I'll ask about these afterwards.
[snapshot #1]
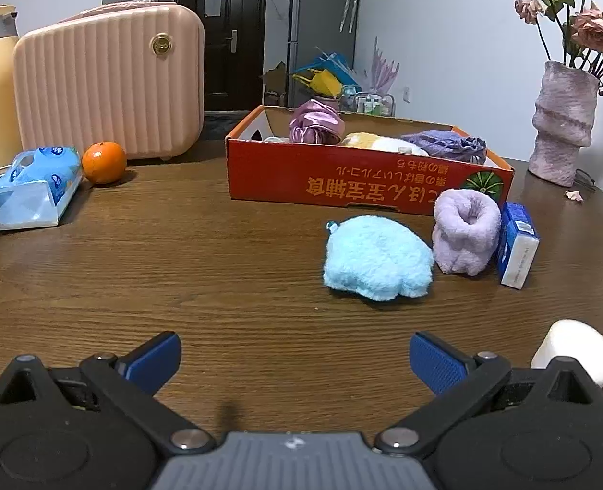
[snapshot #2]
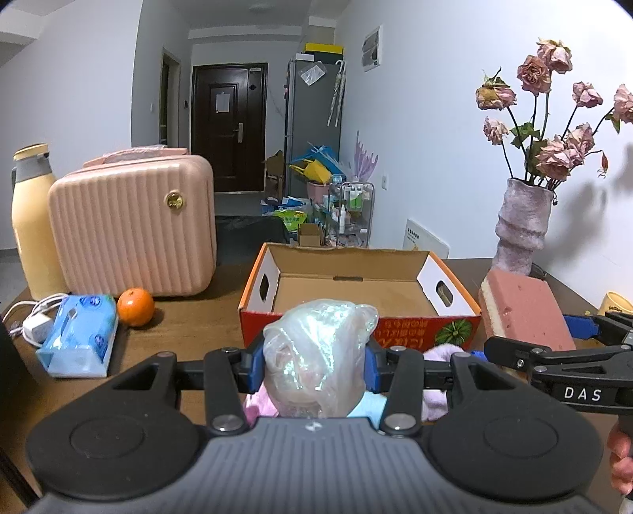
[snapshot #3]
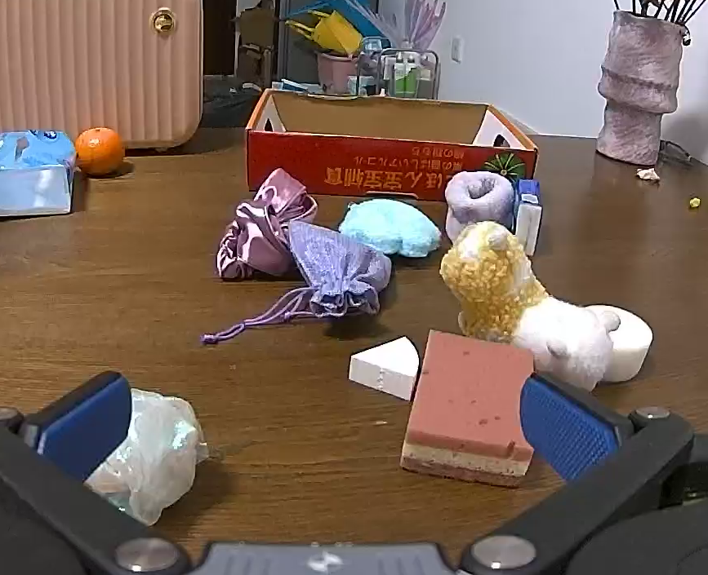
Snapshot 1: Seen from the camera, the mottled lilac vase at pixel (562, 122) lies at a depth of 514 mm.
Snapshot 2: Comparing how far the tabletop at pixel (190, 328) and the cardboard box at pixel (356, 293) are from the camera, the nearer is the tabletop.
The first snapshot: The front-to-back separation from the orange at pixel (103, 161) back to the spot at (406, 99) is 1407 mm.
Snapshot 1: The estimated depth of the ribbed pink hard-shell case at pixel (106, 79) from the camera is 408 mm.
